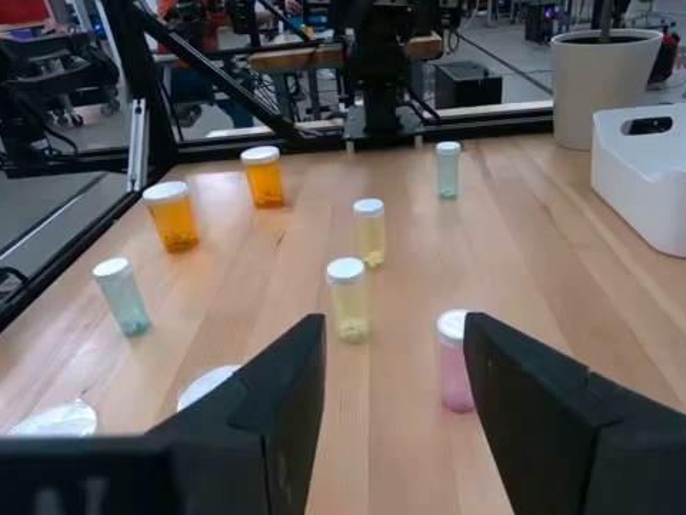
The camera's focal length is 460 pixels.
If the picture were flipped upside down, would the yellowish bottle seen at column 369, row 208 be above the pink bottle seen at column 455, row 378? Answer: No.
In 'the yellowish bottle seen at column 369, row 208 is ___ the camera than the pink bottle seen at column 455, row 378', which phrase, closer to or farther from, would make the sentence right? Answer: Farther from.
If the round white cap seen at column 166, row 192 were stacked directly on top of the yellowish bottle seen at column 369, row 208, which way would the round white cap seen at column 166, row 192 have to shift sideways in the image: left or right? Answer: Right.
Someone who gets it right says the round white cap seen at column 166, row 192 is on which side of the gripper in the camera view, left or right? Answer: Left.
Which of the pink bottle seen at column 455, row 378 or the yellowish bottle seen at column 369, row 208 would a ball rolled straight from the camera at constant speed hit first, if aimed at each in turn? Answer: The pink bottle.
A scanner reads this picture one horizontal line at a time, beginning with the bottom line. Which of the pink bottle seen at column 455, row 378 or the round white cap seen at column 166, row 192 does it reach first? Answer: The pink bottle.
